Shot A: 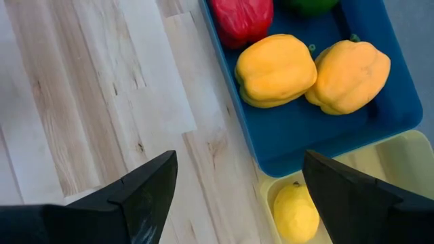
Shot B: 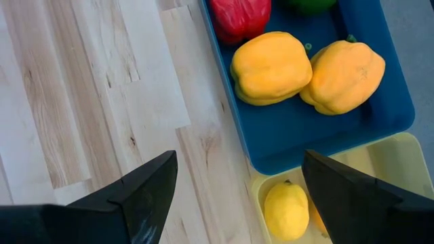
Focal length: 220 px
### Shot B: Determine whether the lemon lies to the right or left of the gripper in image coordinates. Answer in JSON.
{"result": "right"}

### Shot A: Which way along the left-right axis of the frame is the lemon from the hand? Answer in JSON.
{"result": "right"}

